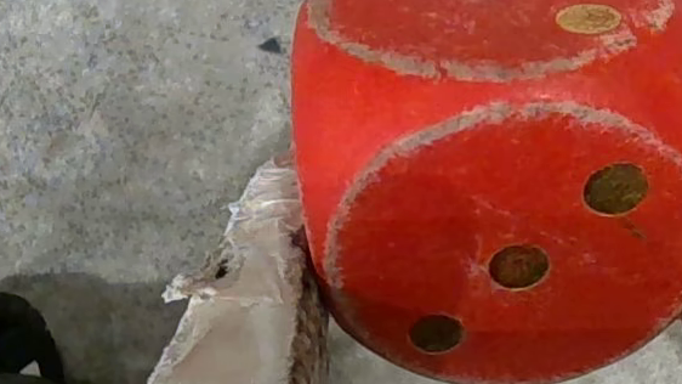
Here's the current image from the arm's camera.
<question>What's the distance to the surface at 107,261 from the camera position, in m? Answer in JSON.</question>
<answer>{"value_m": 0.555}</answer>
<question>Looking at this photo, what's the depth of the surface at 162,125, in m? Answer in JSON.</question>
<answer>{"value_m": 0.531}</answer>
<question>What's the z-distance of the surface at 79,343 from the camera, in m? Answer in JSON.</question>
<answer>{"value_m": 0.569}</answer>
<question>In this picture, how far from the camera is the surface at 44,1, in m? Answer in JSON.</question>
<answer>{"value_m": 0.531}</answer>
<question>Find the depth of the surface at 648,363. (in m) Answer in JSON.</question>
<answer>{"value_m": 0.498}</answer>
<question>please estimate depth for the surface at 238,13
(in m) Answer in JSON.</question>
<answer>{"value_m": 0.510}</answer>
